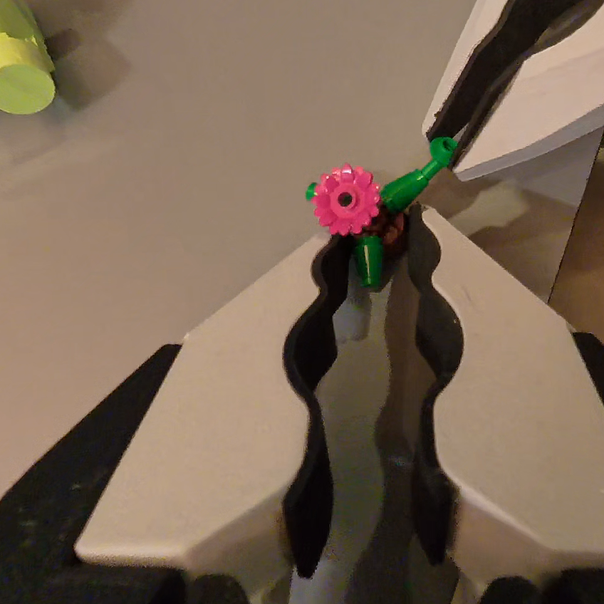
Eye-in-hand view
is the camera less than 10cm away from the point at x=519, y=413 Yes.
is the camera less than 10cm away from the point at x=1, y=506 Yes.
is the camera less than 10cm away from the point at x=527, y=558 Yes.
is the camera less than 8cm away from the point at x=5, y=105 No.
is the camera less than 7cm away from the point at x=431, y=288 No.
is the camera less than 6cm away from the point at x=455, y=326 No.
